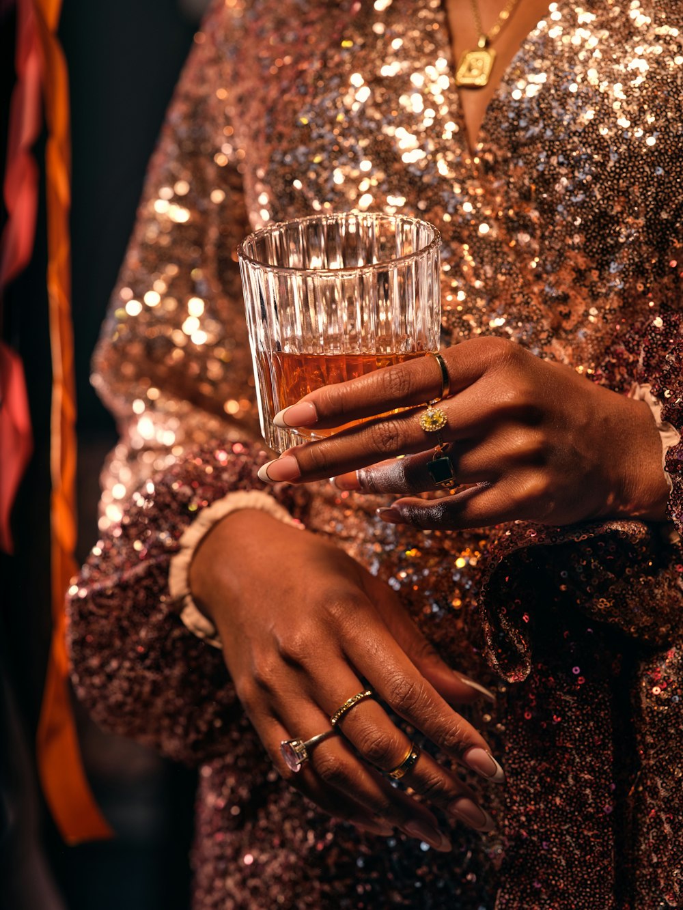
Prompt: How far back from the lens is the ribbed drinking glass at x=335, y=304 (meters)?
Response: about 0.524 meters

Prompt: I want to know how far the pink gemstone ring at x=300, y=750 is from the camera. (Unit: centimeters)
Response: about 56.4 centimeters

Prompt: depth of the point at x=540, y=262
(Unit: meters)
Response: about 0.608 meters

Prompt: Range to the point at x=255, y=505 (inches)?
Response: about 26.3 inches

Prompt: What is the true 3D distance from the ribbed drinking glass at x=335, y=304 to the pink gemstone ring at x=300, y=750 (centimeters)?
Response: about 18.4 centimeters

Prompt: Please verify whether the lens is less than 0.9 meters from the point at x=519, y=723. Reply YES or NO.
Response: YES

